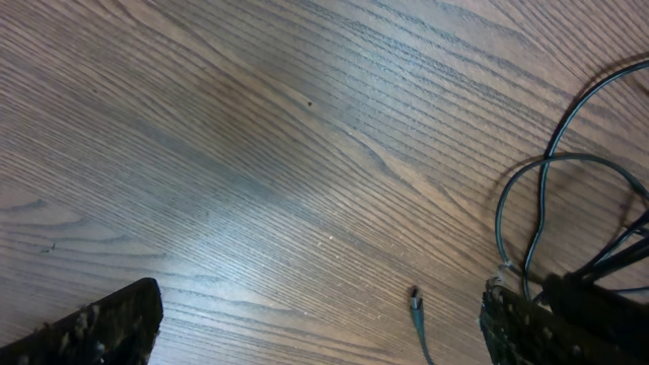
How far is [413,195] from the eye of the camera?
26.6 cm

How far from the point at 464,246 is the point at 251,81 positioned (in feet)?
0.731

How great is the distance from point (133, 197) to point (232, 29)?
142mm

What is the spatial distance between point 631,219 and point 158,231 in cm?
40.9

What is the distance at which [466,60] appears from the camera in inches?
9.18

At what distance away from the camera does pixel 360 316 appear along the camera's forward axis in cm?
30.6

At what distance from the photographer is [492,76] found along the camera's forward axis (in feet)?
0.783

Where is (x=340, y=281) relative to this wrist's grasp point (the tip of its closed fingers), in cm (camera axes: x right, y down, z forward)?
(1.4, 5.2, 19.4)

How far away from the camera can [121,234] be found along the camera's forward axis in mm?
255

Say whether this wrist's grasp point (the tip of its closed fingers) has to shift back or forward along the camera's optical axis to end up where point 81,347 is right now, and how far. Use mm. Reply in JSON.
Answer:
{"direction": "back", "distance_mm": 30}

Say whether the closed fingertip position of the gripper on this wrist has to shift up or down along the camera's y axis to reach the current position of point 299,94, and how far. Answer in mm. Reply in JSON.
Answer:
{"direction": "up", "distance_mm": 95}

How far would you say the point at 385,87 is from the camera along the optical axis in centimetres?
23.4

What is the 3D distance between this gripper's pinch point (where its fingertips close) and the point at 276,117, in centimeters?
16.4

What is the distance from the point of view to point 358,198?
26.2cm

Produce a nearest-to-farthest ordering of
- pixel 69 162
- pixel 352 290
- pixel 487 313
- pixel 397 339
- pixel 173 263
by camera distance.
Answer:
pixel 487 313 → pixel 69 162 → pixel 173 263 → pixel 352 290 → pixel 397 339

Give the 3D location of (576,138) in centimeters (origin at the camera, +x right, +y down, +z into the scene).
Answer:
(20.2, -3.6, 26.2)

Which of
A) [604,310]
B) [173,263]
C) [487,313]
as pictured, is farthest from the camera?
[173,263]

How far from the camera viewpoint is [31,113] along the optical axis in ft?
0.718

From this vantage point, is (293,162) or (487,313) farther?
(293,162)

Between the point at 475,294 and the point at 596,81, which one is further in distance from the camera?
the point at 475,294

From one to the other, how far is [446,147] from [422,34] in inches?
3.32

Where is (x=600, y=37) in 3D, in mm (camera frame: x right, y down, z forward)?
(199, -106, 236)

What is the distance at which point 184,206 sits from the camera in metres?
0.252

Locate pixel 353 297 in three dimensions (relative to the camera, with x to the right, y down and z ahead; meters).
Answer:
(0.025, 0.103, 0.297)

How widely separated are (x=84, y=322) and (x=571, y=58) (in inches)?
12.27

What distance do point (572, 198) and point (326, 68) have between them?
0.238m
